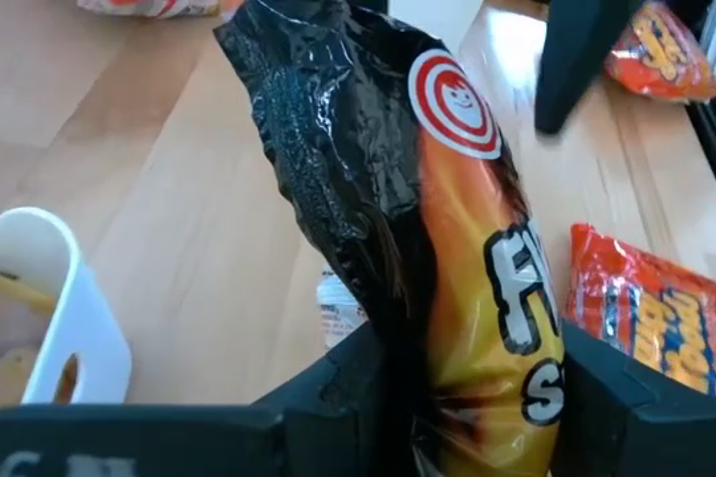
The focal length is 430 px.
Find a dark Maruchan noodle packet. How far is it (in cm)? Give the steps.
Location: (385, 147)
Endpoints: (332, 268), (517, 180)
Apparent size = sqrt((517 - 332)**2 + (268 - 180)**2) = 205 px
Actual size ~ 3.9 cm
Depth = focal length * actual size / apparent size = 430 * 3.9 / 205 = 8.2 cm
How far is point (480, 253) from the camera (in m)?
0.07
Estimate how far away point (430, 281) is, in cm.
7.7
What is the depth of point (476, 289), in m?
0.07
